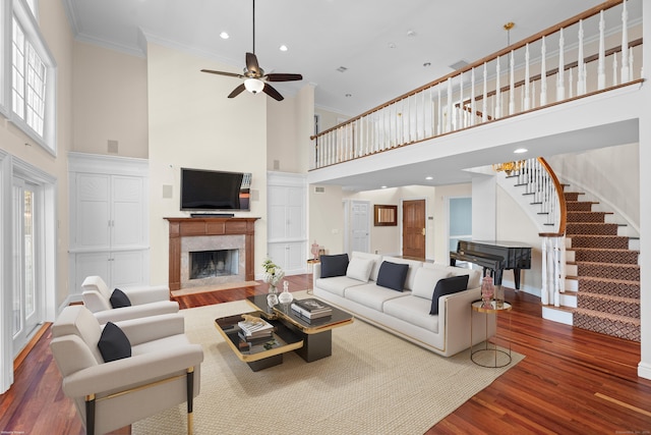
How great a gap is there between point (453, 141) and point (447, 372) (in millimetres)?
3000

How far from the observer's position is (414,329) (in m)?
3.39

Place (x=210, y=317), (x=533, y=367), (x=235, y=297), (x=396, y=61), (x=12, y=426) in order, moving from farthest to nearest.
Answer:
(x=396, y=61), (x=235, y=297), (x=210, y=317), (x=533, y=367), (x=12, y=426)

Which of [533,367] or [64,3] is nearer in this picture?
[533,367]

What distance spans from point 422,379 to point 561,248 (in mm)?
3147

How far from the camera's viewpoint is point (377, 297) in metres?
3.94

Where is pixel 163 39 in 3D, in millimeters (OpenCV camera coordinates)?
(-3142, -3447, 5836)

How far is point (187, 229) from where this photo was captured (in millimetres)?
6125

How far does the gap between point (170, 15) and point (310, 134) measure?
3.75 m

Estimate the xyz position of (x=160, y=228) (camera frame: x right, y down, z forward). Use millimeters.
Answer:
(-3239, 219, 5906)

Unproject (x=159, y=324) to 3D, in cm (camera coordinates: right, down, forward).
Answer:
(-148, 95, 268)

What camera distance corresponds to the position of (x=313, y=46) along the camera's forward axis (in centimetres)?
616

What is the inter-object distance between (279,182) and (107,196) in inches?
138

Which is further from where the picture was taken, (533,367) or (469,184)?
(469,184)

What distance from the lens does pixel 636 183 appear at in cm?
501

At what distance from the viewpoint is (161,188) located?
5.91 metres

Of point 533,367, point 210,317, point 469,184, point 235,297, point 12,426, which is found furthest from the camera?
point 469,184

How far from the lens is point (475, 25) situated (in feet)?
17.7

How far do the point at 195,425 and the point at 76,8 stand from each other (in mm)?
6494

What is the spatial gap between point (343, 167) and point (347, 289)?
309 centimetres

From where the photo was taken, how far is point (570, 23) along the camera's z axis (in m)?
3.23

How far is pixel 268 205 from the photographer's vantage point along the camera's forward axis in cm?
734

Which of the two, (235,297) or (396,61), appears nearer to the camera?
(235,297)
